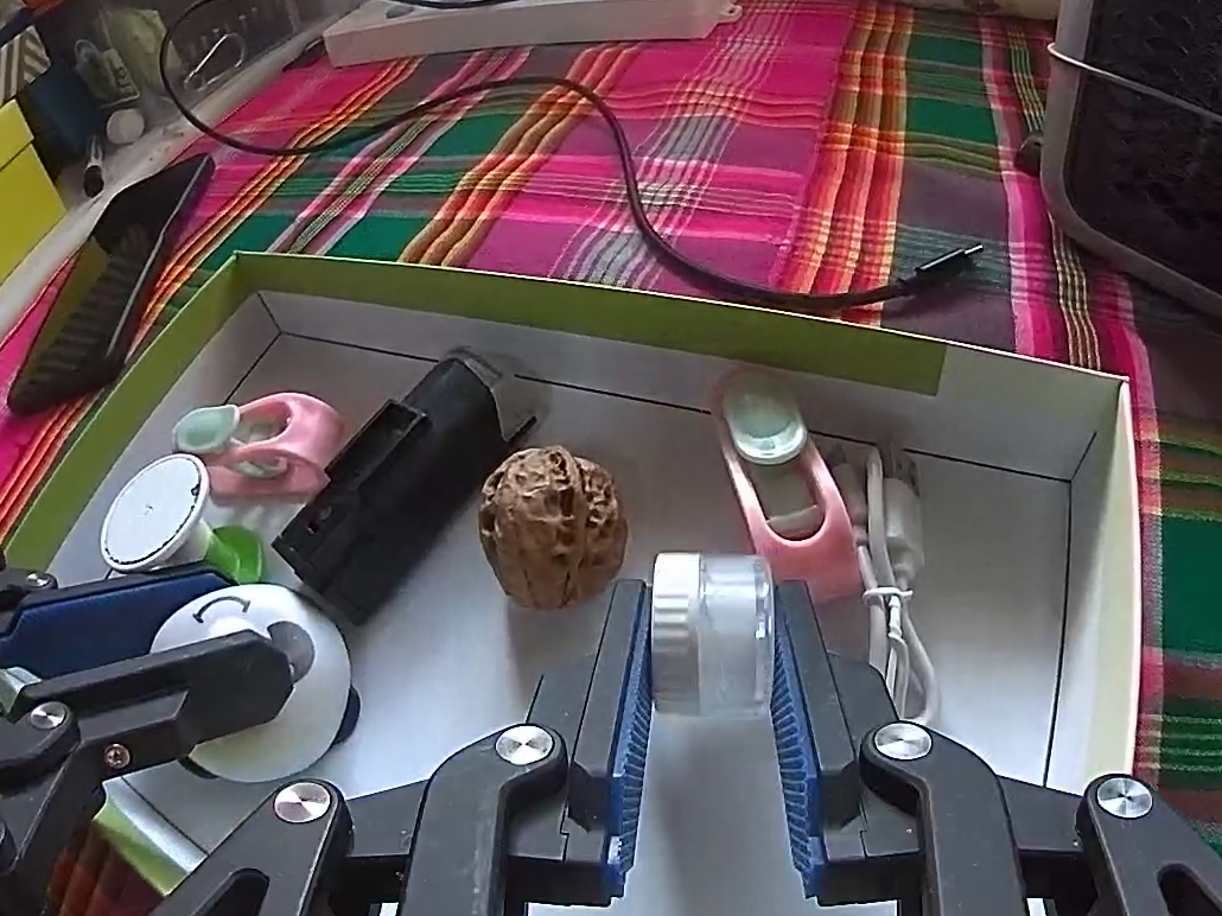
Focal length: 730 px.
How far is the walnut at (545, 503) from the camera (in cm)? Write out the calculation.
Real size ≈ 3.1 cm
Endpoints: (530, 449), (574, 605)
Size in the image = √((574 - 530)² + (605 - 449)²) = 162 px
Distance from the camera = focal length · real size / size in the image = 730 · 3.1 / 162 = 14.0 cm
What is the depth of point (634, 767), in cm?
8.4
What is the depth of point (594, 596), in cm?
13.8
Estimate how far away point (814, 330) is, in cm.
14.3
